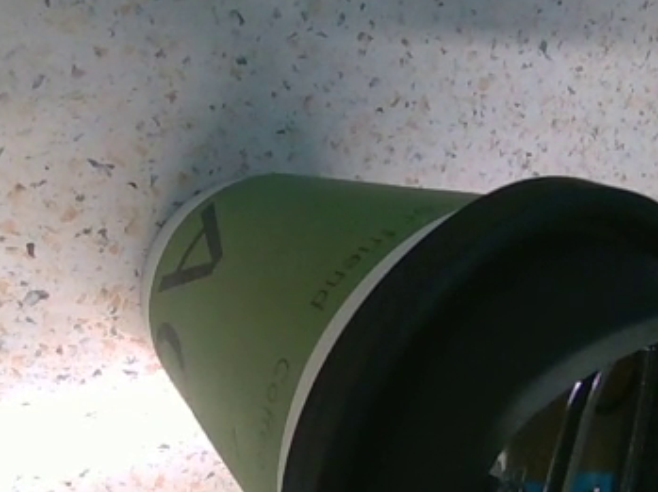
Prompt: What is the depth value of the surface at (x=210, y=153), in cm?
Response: 19.1 centimetres

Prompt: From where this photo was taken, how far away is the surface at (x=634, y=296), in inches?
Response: 3.8 inches

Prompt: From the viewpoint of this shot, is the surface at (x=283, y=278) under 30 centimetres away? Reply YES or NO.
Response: YES

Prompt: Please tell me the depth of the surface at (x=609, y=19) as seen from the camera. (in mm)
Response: 261 millimetres

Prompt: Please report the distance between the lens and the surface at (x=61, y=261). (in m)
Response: 0.176 metres

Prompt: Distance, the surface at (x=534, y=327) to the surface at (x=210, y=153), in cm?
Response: 11.9 centimetres

